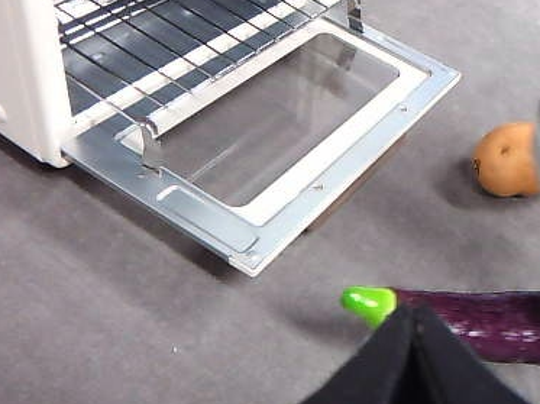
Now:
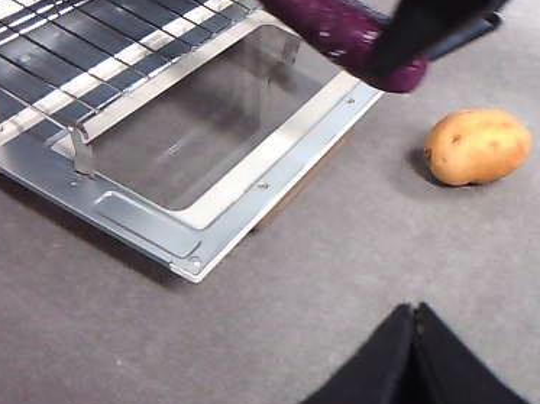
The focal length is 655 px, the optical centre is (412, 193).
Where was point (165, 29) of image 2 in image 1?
[231, 33]
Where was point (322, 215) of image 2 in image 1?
[371, 219]
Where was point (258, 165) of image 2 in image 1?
[313, 168]
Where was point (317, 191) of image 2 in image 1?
[367, 196]
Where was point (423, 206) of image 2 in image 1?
[470, 215]
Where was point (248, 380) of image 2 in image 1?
[296, 374]
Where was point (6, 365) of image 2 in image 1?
[70, 346]
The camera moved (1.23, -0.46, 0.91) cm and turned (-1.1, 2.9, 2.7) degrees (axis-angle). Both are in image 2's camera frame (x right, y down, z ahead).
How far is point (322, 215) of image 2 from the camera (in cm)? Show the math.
Match in image 1: (371, 219)
Lens distortion: small
Without the rotation = (371, 219) rotated by (1.1, -2.9, -2.7) degrees = (339, 209)
Disparity in x = 339 − 322 = 17 px
Pixels from centre = 339 − 412 = -73 px
Depth = (focal length × move right − pixels from centre × move ahead) ÷ disparity = (655 × 1.23 − (-73) × 0.91) ÷ 17 = (805.65 − (-66.43)) ÷ 17 = 872.08 ÷ 17 = 51.3 cm
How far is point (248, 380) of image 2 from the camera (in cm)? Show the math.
Match in image 1: (296, 374)
Lens distortion: small
Without the rotation = (296, 374) rotated by (1.1, -2.9, -2.7) degrees = (271, 368)
Disparity in x = 271 − 248 = 23 px
Pixels from centre = 271 − 412 = -141 px
Depth = (focal length × move right − pixels from centre × move ahead) ÷ disparity = (655 × 1.23 − (-141) × 0.91) ÷ 23 = (805.65 − (-128.31)) ÷ 23 = 933.96 ÷ 23 = 40.6 cm
